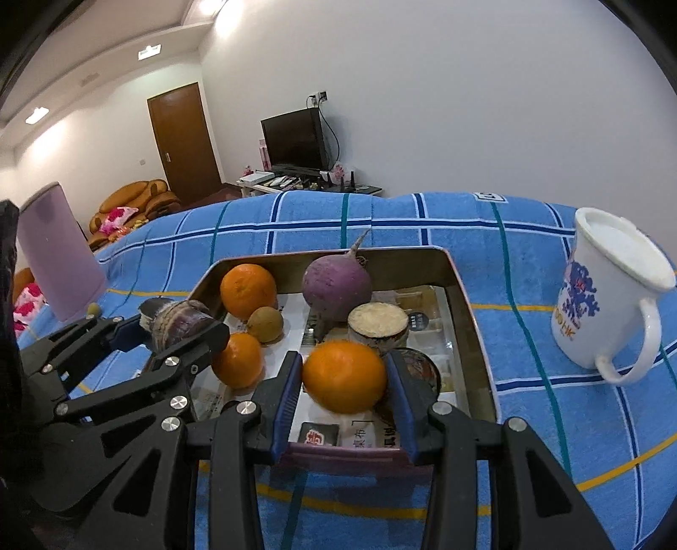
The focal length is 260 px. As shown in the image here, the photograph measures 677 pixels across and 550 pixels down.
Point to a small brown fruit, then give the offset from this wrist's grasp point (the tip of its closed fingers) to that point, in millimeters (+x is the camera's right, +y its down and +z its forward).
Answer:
(265, 324), offset (-56, -13, 55)

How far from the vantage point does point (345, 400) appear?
0.096 metres

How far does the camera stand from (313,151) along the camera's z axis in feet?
5.016

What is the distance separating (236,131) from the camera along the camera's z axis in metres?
2.602

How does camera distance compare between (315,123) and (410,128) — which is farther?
(315,123)

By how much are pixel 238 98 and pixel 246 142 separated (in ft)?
1.885

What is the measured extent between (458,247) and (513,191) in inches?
38.42

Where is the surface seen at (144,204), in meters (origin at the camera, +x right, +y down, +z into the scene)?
(-2.642, -1.175, 2.600)

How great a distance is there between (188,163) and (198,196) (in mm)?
614

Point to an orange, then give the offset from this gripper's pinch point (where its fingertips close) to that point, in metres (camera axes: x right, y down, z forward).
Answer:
(345, 377), offset (0.000, -0.003, -0.032)

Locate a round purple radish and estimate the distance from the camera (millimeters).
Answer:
[337, 288], 172 millimeters

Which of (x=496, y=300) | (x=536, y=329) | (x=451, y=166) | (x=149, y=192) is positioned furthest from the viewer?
(x=149, y=192)

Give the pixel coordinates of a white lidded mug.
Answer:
(609, 305)

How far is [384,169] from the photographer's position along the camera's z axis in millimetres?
1363

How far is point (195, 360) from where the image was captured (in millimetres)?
109

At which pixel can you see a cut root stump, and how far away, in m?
(378, 326), 0.148 m

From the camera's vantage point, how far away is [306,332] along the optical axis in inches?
7.80

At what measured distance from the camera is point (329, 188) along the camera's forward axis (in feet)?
4.628

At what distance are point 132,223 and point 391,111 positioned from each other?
2.849 m

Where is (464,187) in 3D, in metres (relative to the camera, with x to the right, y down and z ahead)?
(0.576, -0.487, 1.046)

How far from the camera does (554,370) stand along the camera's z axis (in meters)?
0.134

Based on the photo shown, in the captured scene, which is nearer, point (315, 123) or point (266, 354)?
point (266, 354)
